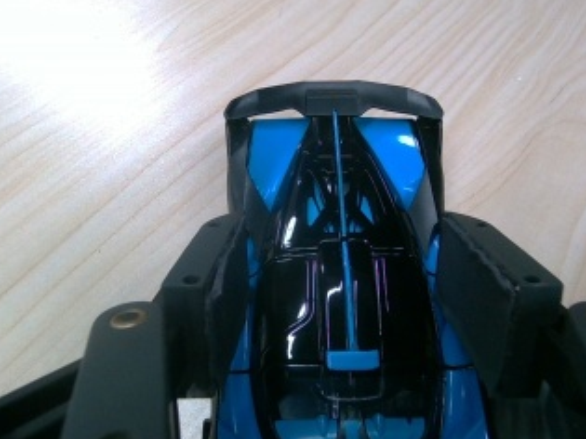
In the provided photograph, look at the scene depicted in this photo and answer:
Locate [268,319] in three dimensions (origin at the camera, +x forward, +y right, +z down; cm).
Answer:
(8.6, -0.5, 2.1)

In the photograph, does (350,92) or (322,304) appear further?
(350,92)

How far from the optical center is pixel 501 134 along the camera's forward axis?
0.164 meters

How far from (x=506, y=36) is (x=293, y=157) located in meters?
0.159

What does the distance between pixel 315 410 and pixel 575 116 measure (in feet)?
0.556

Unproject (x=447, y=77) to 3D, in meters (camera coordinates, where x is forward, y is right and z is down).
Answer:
(0.182, 0.071, -0.065)

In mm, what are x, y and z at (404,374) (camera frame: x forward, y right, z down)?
(81, 23, 31)

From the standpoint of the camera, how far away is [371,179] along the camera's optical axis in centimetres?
10.1

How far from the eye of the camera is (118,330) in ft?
0.208

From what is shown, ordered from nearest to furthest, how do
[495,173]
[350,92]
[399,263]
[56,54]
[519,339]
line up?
[519,339] < [399,263] < [350,92] < [495,173] < [56,54]

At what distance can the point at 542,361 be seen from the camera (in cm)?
6.5

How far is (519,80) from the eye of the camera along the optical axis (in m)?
0.180

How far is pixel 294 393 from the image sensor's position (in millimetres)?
80

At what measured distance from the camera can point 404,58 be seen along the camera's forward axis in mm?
188

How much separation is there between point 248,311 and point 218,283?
0.064ft

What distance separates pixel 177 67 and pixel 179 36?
0.023 meters

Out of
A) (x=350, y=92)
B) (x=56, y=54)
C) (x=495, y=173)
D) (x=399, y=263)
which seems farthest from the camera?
(x=56, y=54)

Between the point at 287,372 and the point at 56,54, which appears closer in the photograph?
the point at 287,372

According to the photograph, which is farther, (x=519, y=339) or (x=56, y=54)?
(x=56, y=54)

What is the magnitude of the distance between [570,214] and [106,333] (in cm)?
15.5

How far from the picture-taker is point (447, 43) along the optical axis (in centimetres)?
19.4

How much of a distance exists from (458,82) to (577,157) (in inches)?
2.30

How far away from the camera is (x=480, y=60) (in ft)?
0.615
